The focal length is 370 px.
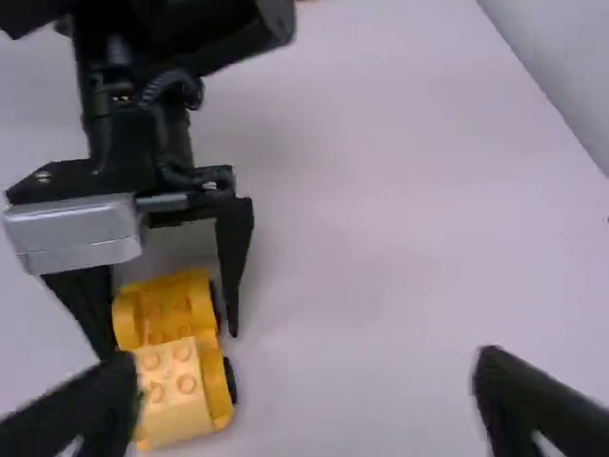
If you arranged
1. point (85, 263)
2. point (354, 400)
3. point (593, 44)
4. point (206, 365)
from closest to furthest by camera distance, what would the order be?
point (85, 263) < point (206, 365) < point (354, 400) < point (593, 44)

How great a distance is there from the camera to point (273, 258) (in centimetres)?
26.9

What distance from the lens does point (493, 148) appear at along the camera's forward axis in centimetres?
34.3

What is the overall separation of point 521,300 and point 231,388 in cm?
21.3

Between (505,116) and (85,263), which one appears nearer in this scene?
(85,263)

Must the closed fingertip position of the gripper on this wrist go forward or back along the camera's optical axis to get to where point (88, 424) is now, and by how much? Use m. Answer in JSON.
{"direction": "back", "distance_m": 0.021}

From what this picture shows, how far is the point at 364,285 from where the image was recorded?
10.47 inches

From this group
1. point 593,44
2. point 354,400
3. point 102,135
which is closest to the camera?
point 102,135

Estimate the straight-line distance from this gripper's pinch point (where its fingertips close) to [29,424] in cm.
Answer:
5.7

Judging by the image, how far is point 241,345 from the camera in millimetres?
239

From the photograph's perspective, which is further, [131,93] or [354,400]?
[354,400]

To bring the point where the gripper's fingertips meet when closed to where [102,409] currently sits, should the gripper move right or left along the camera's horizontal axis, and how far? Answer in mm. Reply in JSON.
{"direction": "left", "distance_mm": 44}

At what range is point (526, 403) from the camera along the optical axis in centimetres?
7.2

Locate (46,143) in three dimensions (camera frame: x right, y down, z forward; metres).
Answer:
(-0.211, -0.073, 0.300)

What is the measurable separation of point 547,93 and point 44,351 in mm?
517

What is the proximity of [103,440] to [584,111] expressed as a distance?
0.469 meters

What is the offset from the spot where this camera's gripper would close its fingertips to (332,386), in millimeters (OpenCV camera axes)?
(16, 60, 137)

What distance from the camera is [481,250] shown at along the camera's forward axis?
28.8 centimetres

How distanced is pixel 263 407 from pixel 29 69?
36.0 centimetres

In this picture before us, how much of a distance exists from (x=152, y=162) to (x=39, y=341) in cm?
15.4

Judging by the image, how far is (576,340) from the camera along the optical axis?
260mm

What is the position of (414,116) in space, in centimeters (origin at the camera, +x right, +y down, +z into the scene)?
(10.3, -11.0, 35.2)

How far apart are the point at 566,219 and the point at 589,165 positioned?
0.077 metres

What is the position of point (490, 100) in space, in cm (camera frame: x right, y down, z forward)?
(18.7, -13.4, 37.5)

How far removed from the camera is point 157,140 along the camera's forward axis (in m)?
0.176

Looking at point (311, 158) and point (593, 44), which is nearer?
point (311, 158)

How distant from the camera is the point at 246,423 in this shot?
0.714 feet
